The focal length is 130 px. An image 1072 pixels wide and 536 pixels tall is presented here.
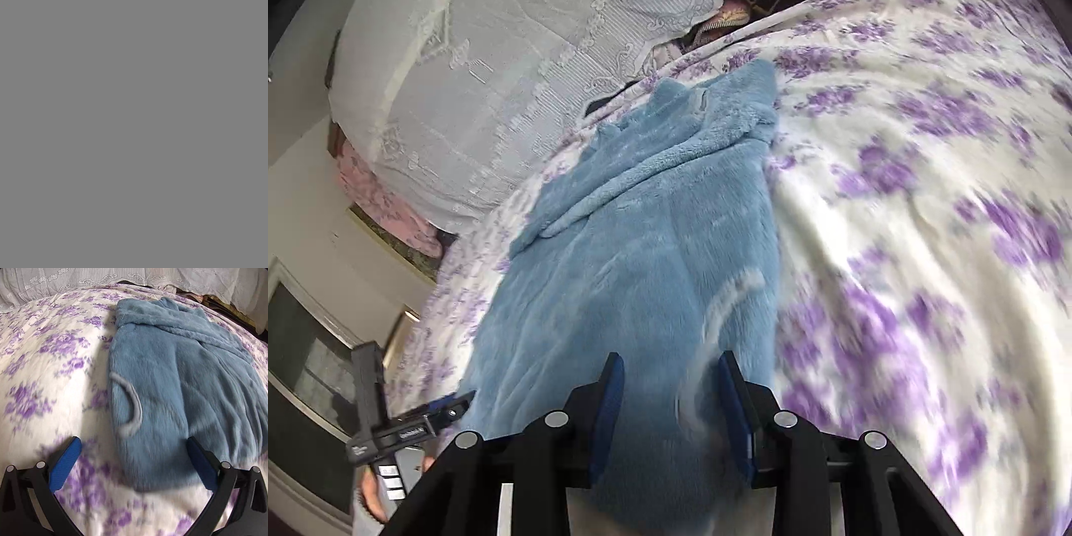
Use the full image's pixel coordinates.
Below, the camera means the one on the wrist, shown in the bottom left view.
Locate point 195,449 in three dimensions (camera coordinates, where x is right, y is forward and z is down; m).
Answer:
(0.048, 0.086, 0.037)

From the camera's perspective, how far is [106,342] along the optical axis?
17.6cm

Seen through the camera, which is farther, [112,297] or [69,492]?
[112,297]

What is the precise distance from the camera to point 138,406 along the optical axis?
0.11 metres

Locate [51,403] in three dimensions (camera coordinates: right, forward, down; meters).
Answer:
(-0.076, 0.099, 0.001)

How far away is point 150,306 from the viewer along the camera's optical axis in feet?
0.71

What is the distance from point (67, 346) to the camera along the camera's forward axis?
0.459ft

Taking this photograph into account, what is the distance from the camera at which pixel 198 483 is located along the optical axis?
0.283 feet

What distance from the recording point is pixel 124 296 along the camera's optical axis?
30.4 centimetres

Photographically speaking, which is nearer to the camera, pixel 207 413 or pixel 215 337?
pixel 207 413

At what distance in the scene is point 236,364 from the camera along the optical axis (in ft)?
0.60

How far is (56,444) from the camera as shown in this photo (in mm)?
85

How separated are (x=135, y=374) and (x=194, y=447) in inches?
3.61

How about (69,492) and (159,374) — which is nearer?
(69,492)

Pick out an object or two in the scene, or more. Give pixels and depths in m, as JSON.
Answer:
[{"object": "floral bed", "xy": [32, 371], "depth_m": 0.112}]

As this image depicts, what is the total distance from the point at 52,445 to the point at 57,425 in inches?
0.71

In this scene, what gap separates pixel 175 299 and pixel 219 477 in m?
0.52

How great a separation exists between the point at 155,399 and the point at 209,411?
0.199 feet
